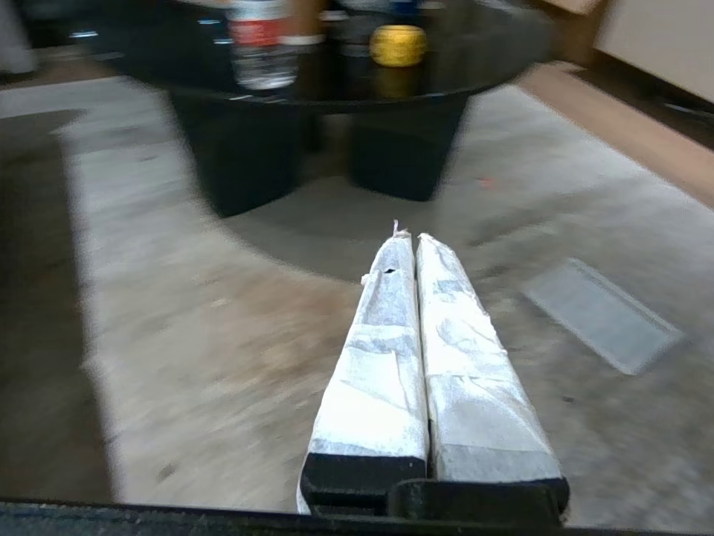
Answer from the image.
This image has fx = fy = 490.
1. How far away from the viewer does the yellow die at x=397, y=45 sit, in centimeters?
It's about 75.1cm away.
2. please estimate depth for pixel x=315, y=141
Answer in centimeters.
The depth is 140.7cm.
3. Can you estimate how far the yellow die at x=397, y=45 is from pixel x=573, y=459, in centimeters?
Around 71.7cm.
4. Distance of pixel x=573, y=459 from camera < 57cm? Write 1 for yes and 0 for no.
0
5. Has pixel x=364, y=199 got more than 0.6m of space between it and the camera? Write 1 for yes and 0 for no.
1
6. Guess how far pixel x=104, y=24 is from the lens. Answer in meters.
I'd estimate 0.827m.
